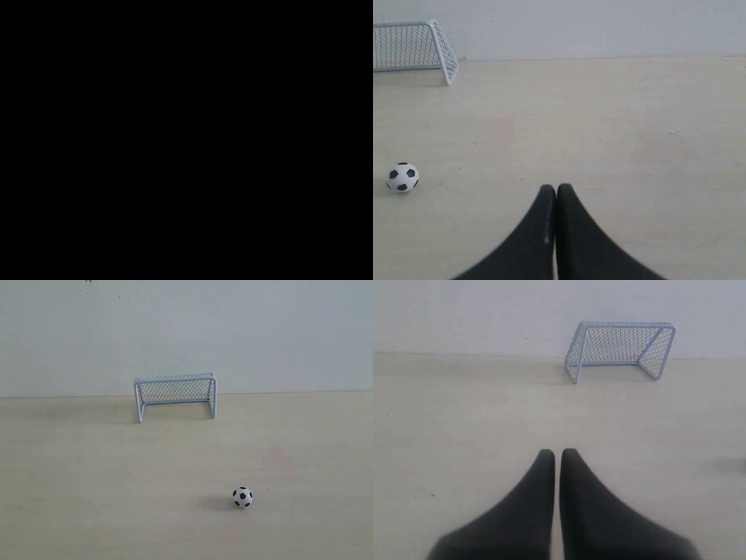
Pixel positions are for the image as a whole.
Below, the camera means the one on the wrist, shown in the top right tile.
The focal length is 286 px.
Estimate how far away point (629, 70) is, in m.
0.607
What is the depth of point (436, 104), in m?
0.517
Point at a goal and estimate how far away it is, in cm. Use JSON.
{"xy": [414, 50], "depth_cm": 62.3}
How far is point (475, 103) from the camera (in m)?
0.515
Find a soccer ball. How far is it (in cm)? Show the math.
Pixel: (402, 177)
Edge pixels: (402, 162), (402, 192)
Span in the image = 192 - 162 = 30 px
Actual span ≈ 3.6 cm
Distance from the camera = focal length × actual span / span in the image = 286 × 3.6 / 30 = 34.3 cm
